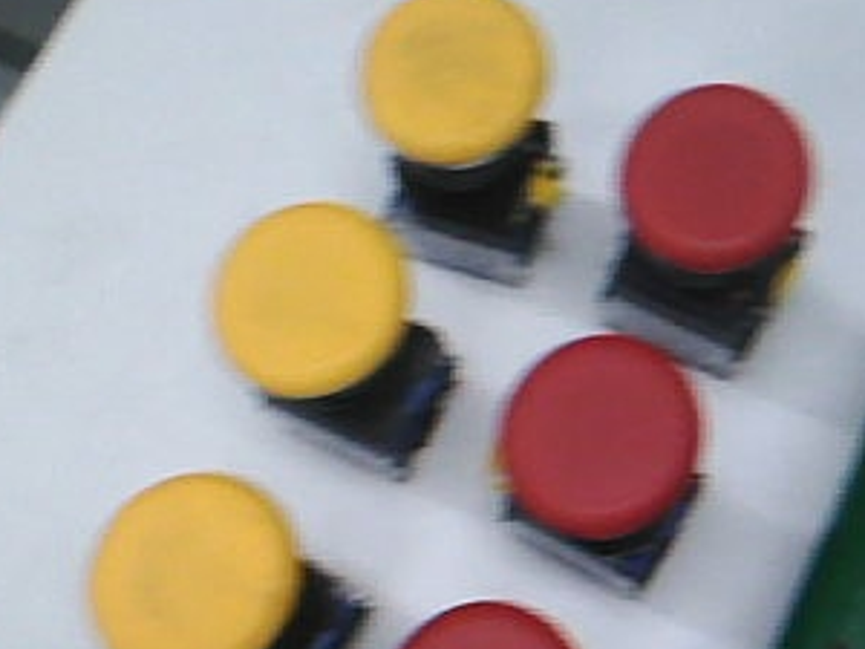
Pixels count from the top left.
**Question:** How much jaw opening does the red button at <716, 162> require? No need to be exact. Tell me briefly.
**Answer:** 0.04 m or so.

**Question:** Depth reading at the red button at <716, 162>? No need to be exact. Tell me briefly.
**Answer:** 0.27 m or so.

